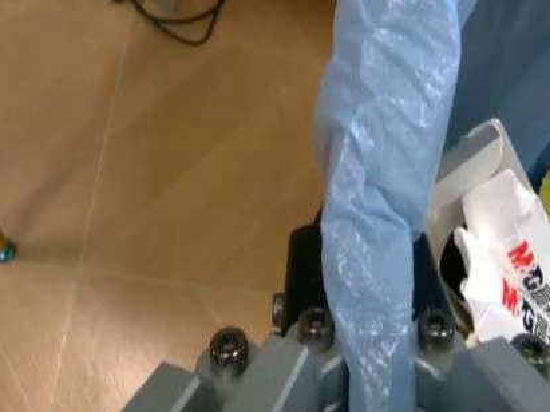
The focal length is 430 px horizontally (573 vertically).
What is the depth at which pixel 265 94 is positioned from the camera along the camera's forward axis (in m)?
0.915

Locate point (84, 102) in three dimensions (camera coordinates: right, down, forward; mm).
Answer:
(-361, -149, 880)

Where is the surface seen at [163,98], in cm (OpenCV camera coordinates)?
(-21.6, -16.0, 89.6)

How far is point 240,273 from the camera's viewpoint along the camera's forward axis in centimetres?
80.7

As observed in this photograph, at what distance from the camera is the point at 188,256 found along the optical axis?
2.658ft

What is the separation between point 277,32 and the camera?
95.9cm

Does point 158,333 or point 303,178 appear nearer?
point 158,333

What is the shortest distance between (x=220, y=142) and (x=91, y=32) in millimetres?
316

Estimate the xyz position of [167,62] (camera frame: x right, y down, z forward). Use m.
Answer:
(-0.214, -0.220, 0.918)

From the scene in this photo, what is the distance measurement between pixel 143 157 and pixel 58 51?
244 mm

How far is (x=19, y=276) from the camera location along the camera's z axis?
0.778 m

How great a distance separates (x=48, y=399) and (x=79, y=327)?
93mm

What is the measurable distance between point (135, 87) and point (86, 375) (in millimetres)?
416

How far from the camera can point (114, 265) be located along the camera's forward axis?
797mm

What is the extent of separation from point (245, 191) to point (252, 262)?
0.352ft

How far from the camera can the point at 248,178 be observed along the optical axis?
861 mm

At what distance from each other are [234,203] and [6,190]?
40.1 centimetres

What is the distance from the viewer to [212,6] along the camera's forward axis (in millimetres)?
966

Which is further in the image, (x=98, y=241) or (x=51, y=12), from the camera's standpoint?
(x=51, y=12)

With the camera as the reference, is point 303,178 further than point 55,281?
Yes

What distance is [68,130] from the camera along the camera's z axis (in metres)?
0.861
